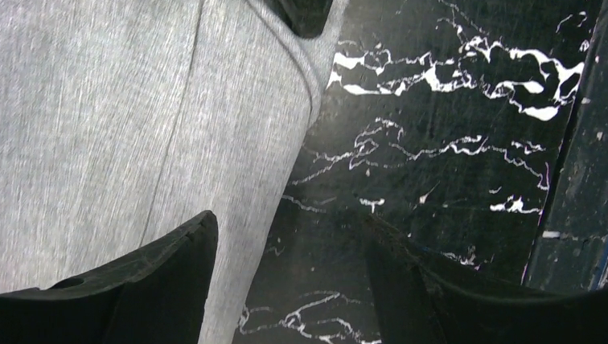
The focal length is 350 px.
| front-most of the surface at (585, 342), the surface at (275, 97) | surface at (585, 342) |
| distance camera to the surface at (301, 54) (cm) | 17.4 |
| the surface at (92, 64) vs the surface at (398, 252) farther | surface at (92, 64) |
| the surface at (418, 285) range from camera (cm) | 8.2 |
